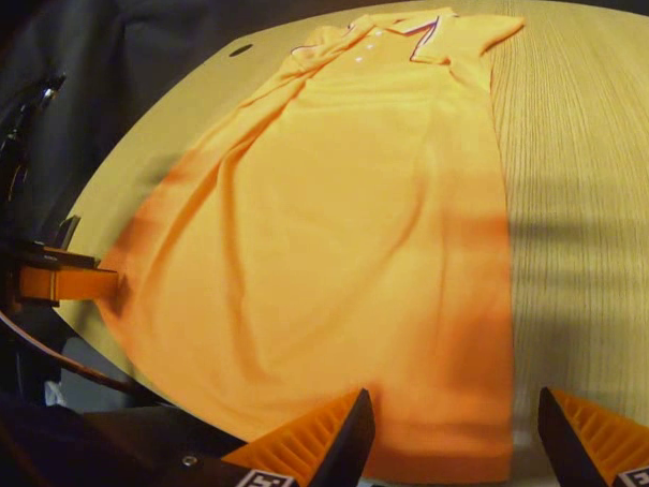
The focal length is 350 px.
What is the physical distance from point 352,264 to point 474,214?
0.077m

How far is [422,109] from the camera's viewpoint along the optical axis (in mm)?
251

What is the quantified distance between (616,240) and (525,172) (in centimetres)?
7.7

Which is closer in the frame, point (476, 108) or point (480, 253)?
point (480, 253)

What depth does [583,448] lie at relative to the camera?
66 mm

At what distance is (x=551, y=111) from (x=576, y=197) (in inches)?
4.10

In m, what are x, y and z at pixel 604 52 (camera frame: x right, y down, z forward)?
(0.284, -0.262, 0.233)

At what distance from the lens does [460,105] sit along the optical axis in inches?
9.39

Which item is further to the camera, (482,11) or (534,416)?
(482,11)

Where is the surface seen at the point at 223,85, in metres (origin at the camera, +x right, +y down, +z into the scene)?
(-0.182, -0.273, 0.477)

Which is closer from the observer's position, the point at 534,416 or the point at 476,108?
the point at 534,416

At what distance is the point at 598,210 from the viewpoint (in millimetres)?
150

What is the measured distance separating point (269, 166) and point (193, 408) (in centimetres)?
20.3

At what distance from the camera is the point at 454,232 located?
178mm

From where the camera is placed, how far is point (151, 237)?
0.909ft

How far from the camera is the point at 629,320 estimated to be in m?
0.113

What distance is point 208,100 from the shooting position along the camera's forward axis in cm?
45.7

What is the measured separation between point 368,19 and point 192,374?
562 mm

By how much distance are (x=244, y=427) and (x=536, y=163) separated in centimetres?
25.6

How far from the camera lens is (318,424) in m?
0.117

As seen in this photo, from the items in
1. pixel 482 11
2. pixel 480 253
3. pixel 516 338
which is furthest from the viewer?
pixel 482 11

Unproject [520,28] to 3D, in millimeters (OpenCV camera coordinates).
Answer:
(220, -331, 314)

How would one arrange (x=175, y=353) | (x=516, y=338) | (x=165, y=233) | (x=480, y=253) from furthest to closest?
(x=165, y=233), (x=175, y=353), (x=480, y=253), (x=516, y=338)
